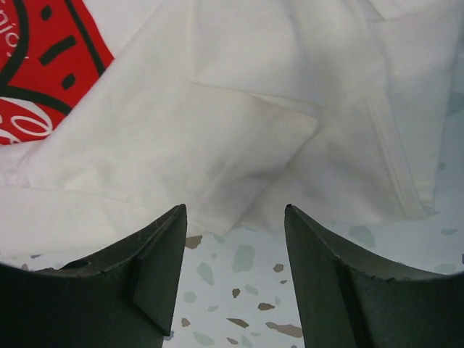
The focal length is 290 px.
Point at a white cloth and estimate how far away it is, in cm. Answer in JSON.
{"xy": [210, 115], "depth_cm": 17.4}
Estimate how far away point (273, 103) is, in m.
0.162
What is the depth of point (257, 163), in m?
0.178
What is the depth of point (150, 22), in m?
0.163
